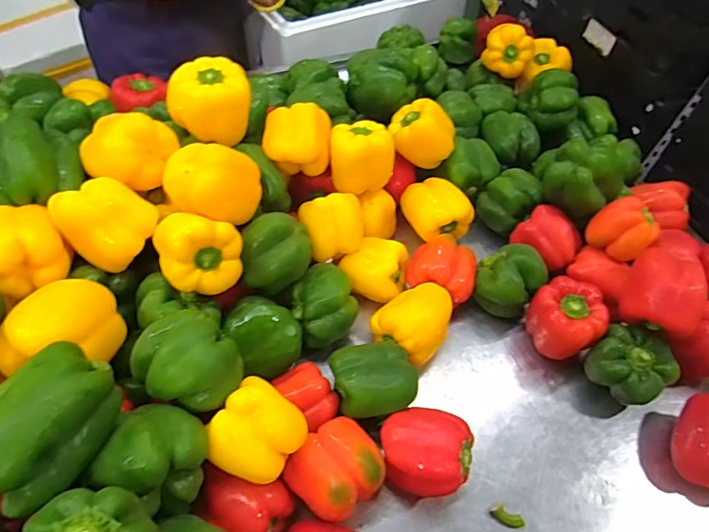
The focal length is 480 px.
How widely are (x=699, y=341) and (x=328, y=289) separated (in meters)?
0.46

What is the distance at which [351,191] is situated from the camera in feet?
2.17

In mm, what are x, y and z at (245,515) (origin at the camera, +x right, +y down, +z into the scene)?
(-101, 232, 451)

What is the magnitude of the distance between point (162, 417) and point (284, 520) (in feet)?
0.58

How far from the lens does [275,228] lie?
586 mm

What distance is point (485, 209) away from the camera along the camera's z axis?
2.426ft

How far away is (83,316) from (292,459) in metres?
0.24

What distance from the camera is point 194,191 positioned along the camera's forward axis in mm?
534

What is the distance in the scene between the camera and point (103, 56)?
1.07 metres

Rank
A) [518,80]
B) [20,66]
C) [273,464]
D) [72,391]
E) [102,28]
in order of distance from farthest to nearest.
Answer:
[20,66]
[102,28]
[518,80]
[273,464]
[72,391]

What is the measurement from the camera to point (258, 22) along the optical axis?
3.839 feet

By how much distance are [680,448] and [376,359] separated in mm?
360

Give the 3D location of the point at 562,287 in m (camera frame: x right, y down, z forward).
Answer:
(0.262, 0.027, 0.588)

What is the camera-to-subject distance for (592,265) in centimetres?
62.7

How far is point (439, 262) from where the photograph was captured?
623 mm

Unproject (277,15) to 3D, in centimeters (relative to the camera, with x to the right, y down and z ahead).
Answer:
(-17.0, -56.2, 108.7)

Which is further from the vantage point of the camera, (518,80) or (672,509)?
(518,80)

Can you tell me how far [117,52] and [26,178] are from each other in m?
0.66

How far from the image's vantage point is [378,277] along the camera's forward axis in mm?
645

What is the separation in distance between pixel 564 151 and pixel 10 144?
0.66 m

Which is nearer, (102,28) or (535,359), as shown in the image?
(535,359)

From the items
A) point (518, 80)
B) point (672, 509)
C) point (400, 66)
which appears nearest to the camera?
point (672, 509)

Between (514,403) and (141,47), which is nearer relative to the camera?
(514,403)
